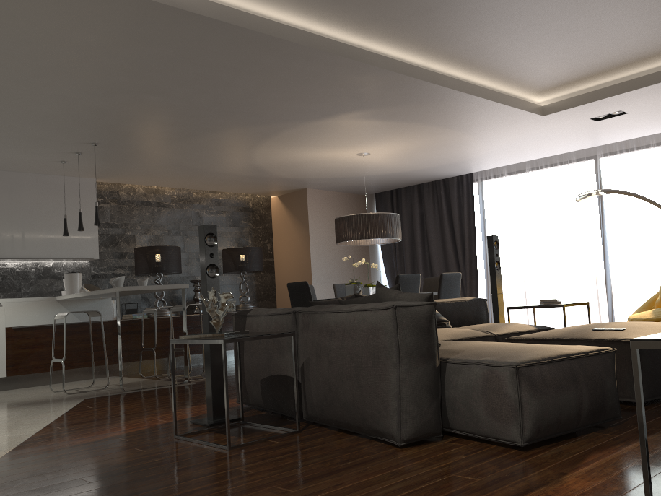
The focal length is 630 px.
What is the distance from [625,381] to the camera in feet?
11.4

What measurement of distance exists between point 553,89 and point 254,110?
2.93 metres

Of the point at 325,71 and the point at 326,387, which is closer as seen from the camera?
the point at 326,387

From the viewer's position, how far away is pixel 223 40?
14.3ft

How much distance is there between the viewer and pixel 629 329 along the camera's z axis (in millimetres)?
3746

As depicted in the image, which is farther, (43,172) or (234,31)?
(43,172)

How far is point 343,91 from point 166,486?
3.68 meters

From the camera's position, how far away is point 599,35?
4872 millimetres

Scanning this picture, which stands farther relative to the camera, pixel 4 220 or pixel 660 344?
pixel 4 220

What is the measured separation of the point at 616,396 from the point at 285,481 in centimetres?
165

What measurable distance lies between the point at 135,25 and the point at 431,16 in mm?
1965

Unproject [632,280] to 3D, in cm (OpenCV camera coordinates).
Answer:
(397, 43, 799)

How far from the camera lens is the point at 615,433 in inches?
113

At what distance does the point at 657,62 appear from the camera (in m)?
5.49

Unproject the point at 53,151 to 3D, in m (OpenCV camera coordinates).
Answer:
(-2.89, -1.02, 7.08)

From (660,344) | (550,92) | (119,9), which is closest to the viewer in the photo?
(660,344)

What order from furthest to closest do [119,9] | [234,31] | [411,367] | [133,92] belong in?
[133,92] > [234,31] > [119,9] > [411,367]

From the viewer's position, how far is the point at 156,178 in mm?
8703

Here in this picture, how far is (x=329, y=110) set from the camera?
19.6 ft

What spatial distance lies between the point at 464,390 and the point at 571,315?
624 cm

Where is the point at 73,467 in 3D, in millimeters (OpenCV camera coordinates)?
(-1232, 1063, 3228)

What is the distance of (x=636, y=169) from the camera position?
7970 millimetres

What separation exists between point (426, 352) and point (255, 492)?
3.38 feet
